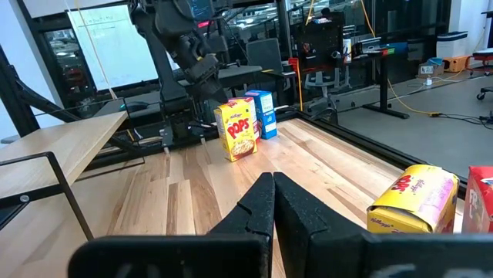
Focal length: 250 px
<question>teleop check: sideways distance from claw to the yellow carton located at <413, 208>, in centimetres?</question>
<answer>Looks like 9.8 centimeters to the right.</answer>
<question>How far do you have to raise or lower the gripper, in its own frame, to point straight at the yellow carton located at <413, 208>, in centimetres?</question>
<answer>It's 4.6 centimeters down in the gripper's frame.</answer>
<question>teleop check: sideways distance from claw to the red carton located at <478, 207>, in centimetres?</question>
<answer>Looks like 16.3 centimeters to the right.</answer>
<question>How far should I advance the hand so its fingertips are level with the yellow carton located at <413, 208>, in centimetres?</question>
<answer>About 4.4 centimeters, forward only.</answer>
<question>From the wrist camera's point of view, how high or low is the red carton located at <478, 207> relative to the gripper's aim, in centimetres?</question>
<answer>I'd say 5.9 centimeters down.</answer>
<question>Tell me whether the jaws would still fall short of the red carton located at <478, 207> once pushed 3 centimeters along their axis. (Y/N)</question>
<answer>Y.</answer>
